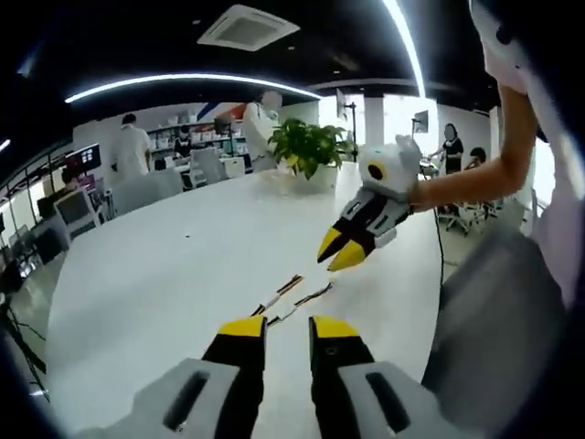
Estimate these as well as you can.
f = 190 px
<question>Tell me if the spot at (284, 347) is nearer to the camera than 0.3 ft.</question>
<answer>no</answer>
<question>Tell me if the spot at (155, 150) is nearer to the camera than 20 ft.</question>
<answer>yes</answer>
<question>Tell me if the spot at (453, 252) is nearer to the camera than 4 ft.</question>
<answer>no</answer>
<question>Tell me if the spot at (271, 83) is nearer to the camera than 6 ft.</question>
<answer>no</answer>
<question>Tell me if the spot at (254, 337) is nearer to the camera than 0.1 ft.</question>
<answer>no</answer>
<question>Tell me if the spot at (228, 73) is nearer to the camera than 7.9 ft.</question>
<answer>no</answer>
<question>How distant is the spot at (453, 252) from the spot at (254, 337)? No need to be exact.</question>
<answer>around 8 ft</answer>
